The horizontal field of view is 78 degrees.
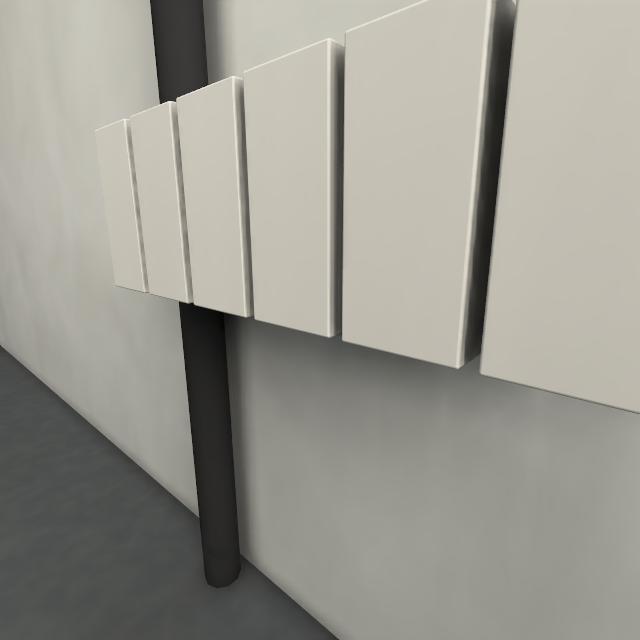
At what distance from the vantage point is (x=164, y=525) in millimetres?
900

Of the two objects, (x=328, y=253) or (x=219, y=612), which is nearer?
(x=328, y=253)

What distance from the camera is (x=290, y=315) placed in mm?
287

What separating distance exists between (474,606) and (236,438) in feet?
1.501

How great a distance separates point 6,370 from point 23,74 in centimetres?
133.9

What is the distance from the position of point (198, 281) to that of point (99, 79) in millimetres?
766

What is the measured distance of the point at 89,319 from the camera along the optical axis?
1.162 m

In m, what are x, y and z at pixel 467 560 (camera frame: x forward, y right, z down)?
(0.459, 0.173, 0.283)

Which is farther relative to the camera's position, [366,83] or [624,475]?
[624,475]

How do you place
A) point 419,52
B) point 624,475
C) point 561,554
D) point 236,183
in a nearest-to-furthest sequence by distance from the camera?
point 419,52 < point 236,183 < point 624,475 < point 561,554

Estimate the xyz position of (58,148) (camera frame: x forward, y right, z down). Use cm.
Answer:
(106.8, -71.5, -46.9)

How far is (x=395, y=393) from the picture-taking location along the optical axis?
48.2 centimetres

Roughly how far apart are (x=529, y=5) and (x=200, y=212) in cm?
26.2

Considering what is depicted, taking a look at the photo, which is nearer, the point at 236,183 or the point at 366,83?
the point at 366,83

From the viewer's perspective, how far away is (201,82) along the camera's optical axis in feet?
1.805

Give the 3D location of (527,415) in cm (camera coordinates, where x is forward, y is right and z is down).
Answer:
(38.3, 20.3, 9.4)

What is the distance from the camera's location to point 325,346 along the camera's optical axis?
54.6 centimetres

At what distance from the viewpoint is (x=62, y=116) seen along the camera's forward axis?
3.306 feet

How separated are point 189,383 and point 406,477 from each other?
1.226 ft

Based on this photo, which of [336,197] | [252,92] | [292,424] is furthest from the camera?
[292,424]

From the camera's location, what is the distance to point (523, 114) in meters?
0.167

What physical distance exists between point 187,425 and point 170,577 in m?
0.290

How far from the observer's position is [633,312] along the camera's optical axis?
155mm
